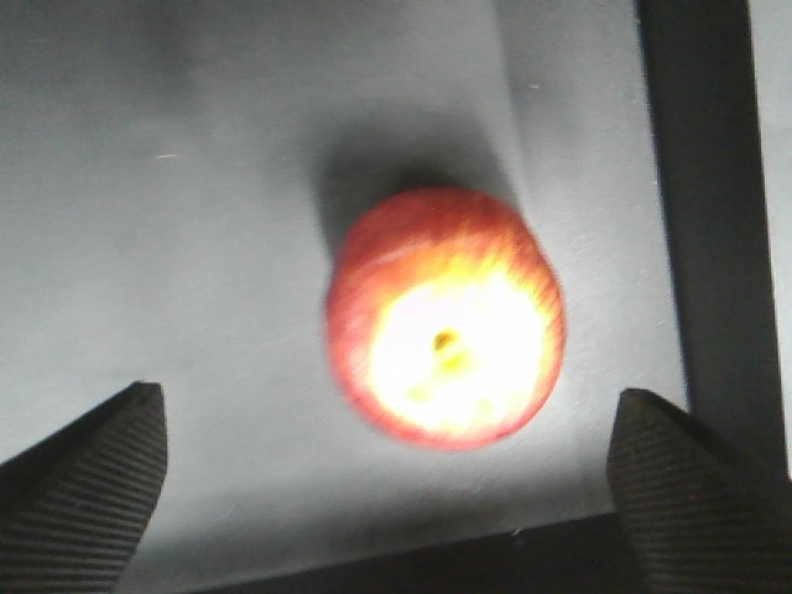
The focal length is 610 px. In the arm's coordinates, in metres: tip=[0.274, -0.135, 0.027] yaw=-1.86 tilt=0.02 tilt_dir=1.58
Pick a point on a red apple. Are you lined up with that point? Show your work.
Red apple: pixel (446, 316)
Going straight down, the gripper lands at: (406, 321)
Error right in the image ≈ 0.011 m
Error up in the image ≈ 0.002 m
Image right, in the arm's axes = (cos(yaw), sin(yaw)) = (cos(-1.86), sin(-1.86)) = (-0.285, -0.958)
Image up, in the arm's axes = (-sin(yaw), cos(yaw)) = (0.958, -0.285)
Move = error right × image right + error up × image up = 0.011 × (-0.285, -0.958) + 0.002 × (0.958, -0.285) = (-0.001, -0.011) m
Target = tip + move = (0.274, -0.135) + (-0.001, -0.011) = (0.273, -0.146) m
Length of the move = √((-0.001)² + (-0.011)²) = 0.011 m
Lined up (within 0.02 m)? 0.011 < 0.02, so yes
